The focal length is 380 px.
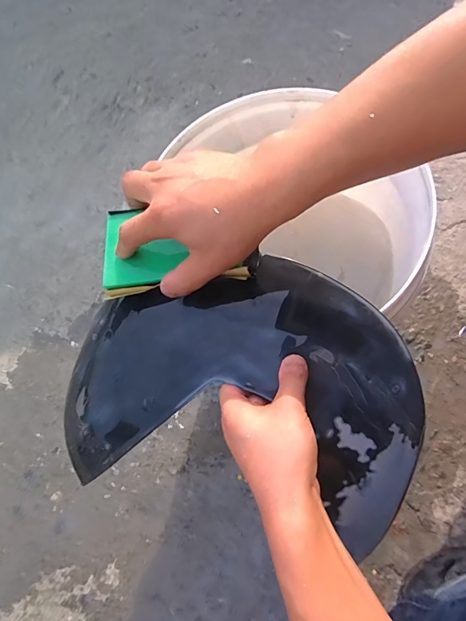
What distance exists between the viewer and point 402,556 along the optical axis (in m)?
0.514

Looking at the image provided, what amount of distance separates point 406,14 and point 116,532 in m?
1.278

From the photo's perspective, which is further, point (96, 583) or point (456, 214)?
point (456, 214)

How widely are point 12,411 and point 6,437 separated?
0.046 meters

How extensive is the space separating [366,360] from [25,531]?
62.8 centimetres

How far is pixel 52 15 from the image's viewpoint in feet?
3.567

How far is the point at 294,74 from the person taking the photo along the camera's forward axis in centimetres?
92.5

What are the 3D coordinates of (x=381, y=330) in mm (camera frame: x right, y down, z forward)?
(133, 19, 318)

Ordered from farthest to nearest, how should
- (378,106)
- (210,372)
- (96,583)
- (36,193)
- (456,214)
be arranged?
(36,193), (456,214), (96,583), (210,372), (378,106)

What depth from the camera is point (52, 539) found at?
610mm

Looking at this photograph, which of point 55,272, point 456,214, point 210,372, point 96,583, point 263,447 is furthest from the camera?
point 55,272

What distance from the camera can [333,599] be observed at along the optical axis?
0.207 meters

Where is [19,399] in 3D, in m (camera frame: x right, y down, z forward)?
(-0.375, 0.169, 0.727)

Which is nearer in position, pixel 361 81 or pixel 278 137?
pixel 361 81

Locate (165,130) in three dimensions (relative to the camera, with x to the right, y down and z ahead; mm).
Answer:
(-134, -380, 907)

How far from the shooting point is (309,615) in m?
0.205

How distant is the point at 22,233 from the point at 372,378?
31.75 inches

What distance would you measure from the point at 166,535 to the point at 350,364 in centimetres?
47.4

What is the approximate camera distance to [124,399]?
37.0 cm

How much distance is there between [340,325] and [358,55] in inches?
34.36

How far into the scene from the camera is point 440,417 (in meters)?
0.584

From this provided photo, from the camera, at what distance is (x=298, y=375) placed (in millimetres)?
296

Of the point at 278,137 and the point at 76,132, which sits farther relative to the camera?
the point at 76,132
